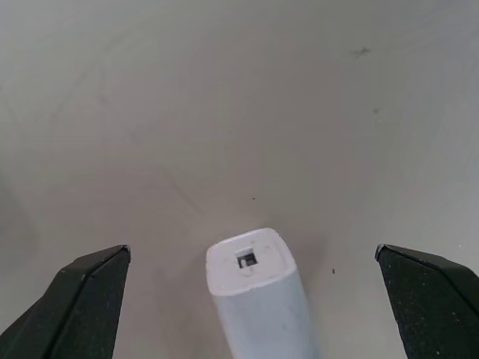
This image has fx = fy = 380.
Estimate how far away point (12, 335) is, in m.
0.06
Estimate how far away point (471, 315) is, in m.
0.07
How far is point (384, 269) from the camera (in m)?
0.10
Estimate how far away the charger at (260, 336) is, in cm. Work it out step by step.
Physical size ≈ 2.2 cm
Edge pixels: (230, 347), (310, 320)
Size in pixels = sqrt((310 - 230)^2 + (347 - 320)^2) = 84 px
Depth = focal length * physical size / size in pixels = 380 * 2.2 / 84 = 10.0 cm
